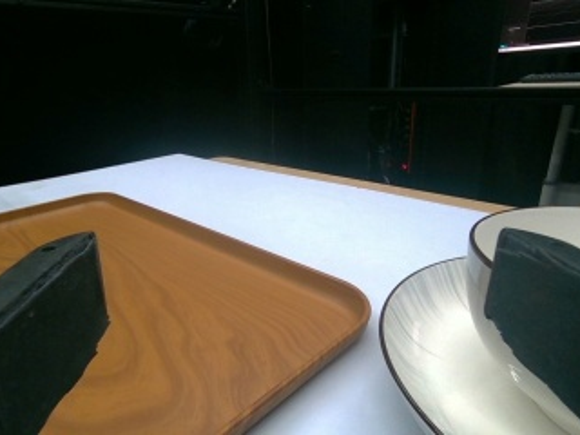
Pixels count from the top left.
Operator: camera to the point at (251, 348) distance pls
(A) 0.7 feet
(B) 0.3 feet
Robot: A
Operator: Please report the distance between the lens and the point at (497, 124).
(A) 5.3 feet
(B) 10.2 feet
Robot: A
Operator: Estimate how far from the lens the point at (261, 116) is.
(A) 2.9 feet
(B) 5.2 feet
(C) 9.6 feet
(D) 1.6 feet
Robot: B
